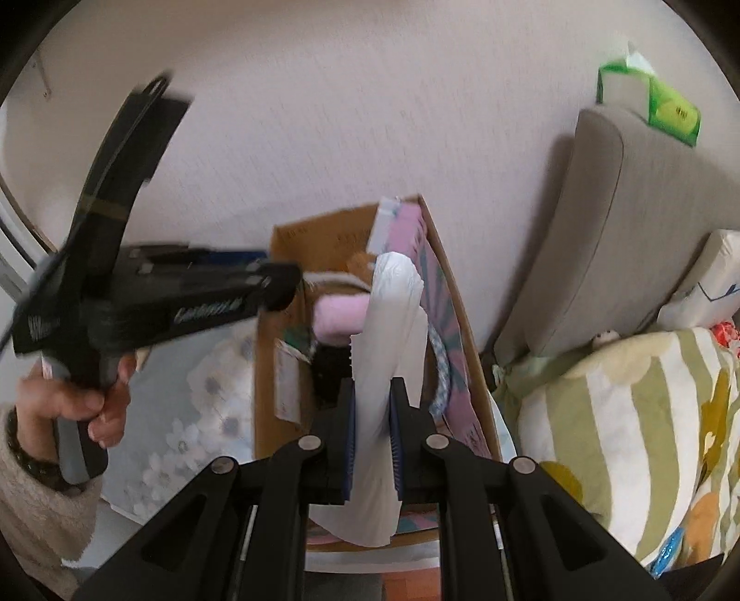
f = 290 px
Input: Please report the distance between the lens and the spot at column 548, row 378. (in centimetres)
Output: 42.4 centimetres.
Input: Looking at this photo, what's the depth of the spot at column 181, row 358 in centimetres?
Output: 30.0 centimetres.
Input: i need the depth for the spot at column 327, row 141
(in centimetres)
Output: 26.2 centimetres.
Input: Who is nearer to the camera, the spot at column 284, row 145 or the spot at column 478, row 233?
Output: The spot at column 284, row 145.
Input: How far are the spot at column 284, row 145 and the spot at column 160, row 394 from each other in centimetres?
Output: 32.6 centimetres.
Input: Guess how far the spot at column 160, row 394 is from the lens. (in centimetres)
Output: 27.7 centimetres.
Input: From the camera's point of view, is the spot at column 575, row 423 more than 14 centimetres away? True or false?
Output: True.
